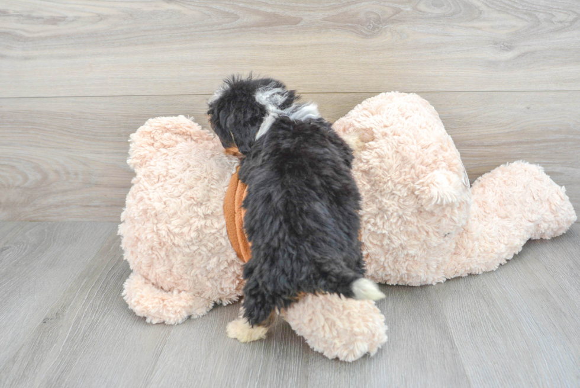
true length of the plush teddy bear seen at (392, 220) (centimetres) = 59.8
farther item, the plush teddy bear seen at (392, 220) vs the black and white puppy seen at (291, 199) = plush teddy bear
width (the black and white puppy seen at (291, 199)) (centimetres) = 12.8
